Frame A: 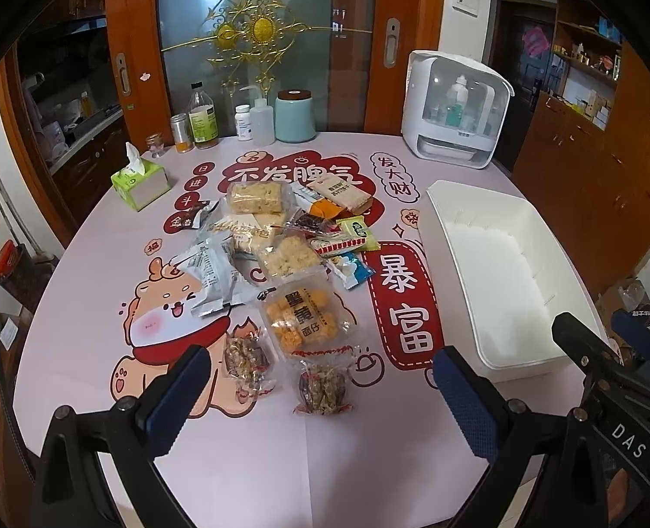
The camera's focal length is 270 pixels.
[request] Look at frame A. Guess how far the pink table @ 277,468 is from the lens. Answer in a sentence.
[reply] The pink table @ 277,468 is at a depth of 0.208 m.
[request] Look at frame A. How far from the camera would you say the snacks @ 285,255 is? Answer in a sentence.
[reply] The snacks @ 285,255 lie at roughly 0.347 m from the camera.
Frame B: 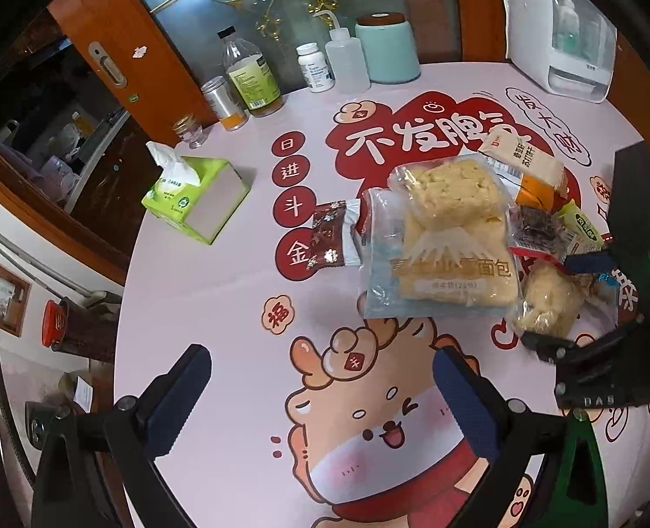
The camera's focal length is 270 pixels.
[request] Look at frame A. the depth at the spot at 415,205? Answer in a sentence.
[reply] The spot at 415,205 is at a depth of 0.497 m.
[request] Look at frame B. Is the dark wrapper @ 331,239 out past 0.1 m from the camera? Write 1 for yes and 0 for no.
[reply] 1
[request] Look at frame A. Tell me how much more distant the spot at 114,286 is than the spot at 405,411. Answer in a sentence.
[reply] Taking the spot at 405,411 as the reference, the spot at 114,286 is farther away by 0.084 m.
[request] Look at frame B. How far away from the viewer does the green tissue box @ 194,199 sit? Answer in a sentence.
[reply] Seen from the camera, the green tissue box @ 194,199 lies at a depth of 0.280 m.
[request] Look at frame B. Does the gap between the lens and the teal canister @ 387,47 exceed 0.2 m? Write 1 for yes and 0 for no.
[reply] 1
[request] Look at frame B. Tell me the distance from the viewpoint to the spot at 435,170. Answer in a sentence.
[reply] Relative to the camera, the spot at 435,170 sits at a depth of 0.217 m.
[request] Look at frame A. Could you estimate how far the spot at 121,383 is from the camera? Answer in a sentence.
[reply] The spot at 121,383 appears at a camera distance of 0.243 m.
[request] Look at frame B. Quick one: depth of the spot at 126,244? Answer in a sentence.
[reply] The camera depth at the spot at 126,244 is 1.024 m.
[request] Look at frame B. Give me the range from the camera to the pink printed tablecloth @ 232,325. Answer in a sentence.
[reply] The distance between the lens and the pink printed tablecloth @ 232,325 is 0.263 m.
